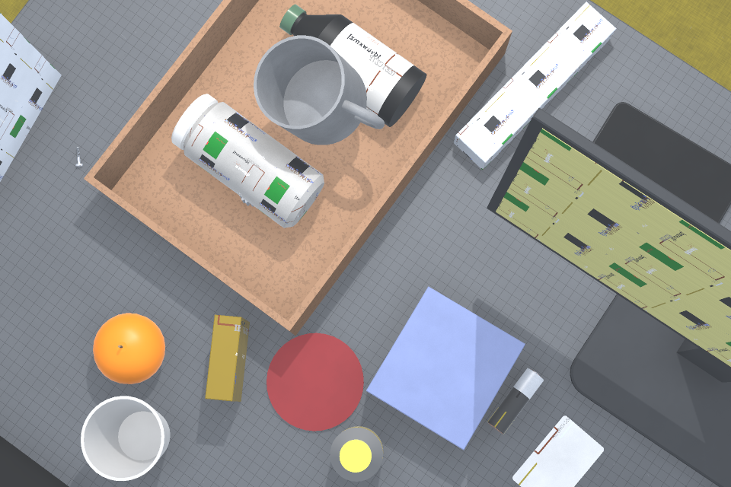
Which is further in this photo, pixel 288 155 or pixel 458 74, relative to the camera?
pixel 458 74

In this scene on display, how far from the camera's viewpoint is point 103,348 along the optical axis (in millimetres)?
1115

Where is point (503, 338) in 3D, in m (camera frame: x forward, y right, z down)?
(1.113, 0.138, 0.094)

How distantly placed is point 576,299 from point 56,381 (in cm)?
55.3

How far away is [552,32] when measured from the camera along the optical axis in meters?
1.22

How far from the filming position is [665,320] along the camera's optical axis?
3.302 feet

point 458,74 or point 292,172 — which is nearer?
point 292,172

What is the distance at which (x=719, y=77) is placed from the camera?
6.955 ft

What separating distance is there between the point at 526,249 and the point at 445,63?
0.723 feet

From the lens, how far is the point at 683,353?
1139 millimetres

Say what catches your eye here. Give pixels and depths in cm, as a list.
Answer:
- battery [515, 400]: 114.1 cm

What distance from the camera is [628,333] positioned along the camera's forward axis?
3.804ft

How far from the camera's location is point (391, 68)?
1144mm

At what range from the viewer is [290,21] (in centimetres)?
117.3

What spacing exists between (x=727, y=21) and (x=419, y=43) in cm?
113.5

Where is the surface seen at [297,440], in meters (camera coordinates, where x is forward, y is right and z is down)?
(1.160, -0.071, 0.204)

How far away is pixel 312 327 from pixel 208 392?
13.8cm
